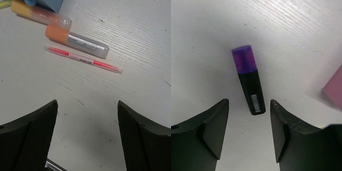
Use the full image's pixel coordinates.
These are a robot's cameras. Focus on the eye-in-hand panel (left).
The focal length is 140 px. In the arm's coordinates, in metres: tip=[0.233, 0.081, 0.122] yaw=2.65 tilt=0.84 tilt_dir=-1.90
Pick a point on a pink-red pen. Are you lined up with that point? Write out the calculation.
Pink-red pen: at (82, 60)
Spot straight below the gripper: (100, 93)
Offset right in the image ~ -0.032 m
Offset up in the image ~ 0.060 m
Image right, in the arm's axes = (cos(yaw), sin(yaw)) = (cos(2.65), sin(2.65)) = (-0.882, 0.472)
Image up, in the arm's axes = (-sin(yaw), cos(yaw)) = (-0.472, -0.882)
Move = offset right * image right + offset up * image up = -0.032 * (-0.882, 0.472) + 0.060 * (-0.472, -0.882) = (0.000, -0.068) m
New position = tip + move = (0.233, 0.081) + (0.000, -0.068) = (0.233, 0.013) m
Distance to move = sqrt(0.000**2 + (-0.068)**2) = 0.068 m
Lined up (within 0.02 m)? 0.068 >= 0.02, so no
